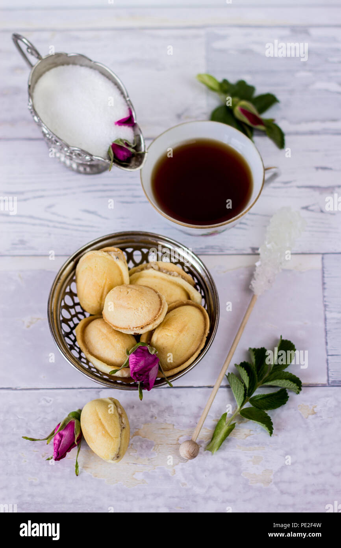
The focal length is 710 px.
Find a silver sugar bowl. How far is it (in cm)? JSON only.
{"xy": [52, 140], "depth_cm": 51.7}
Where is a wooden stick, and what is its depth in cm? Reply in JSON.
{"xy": [191, 444], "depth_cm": 51.2}
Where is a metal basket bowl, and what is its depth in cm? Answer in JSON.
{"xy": [134, 256], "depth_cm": 54.2}
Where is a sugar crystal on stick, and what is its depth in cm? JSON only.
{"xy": [276, 247], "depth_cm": 52.9}
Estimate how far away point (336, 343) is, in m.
0.545
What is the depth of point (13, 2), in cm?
59.5
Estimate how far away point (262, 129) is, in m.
0.566
